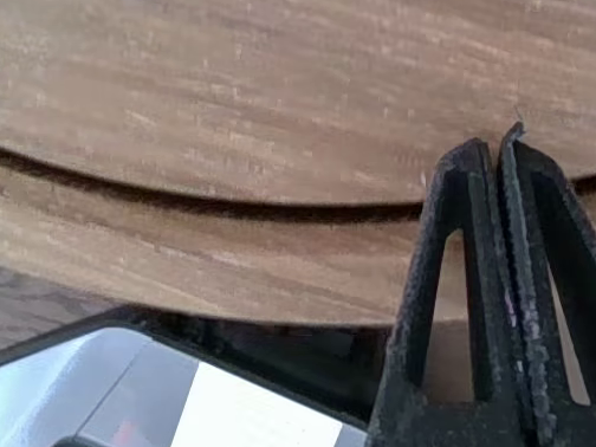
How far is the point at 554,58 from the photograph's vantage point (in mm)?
130

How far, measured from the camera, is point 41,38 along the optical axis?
0.501ft

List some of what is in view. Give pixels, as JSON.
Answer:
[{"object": "round wooden counter", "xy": [142, 64]}]

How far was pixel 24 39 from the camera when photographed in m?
0.154

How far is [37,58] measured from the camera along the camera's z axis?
155 mm

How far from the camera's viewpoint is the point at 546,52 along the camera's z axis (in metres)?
0.130

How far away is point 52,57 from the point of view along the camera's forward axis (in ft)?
0.504

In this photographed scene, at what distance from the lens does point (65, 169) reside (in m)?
0.160
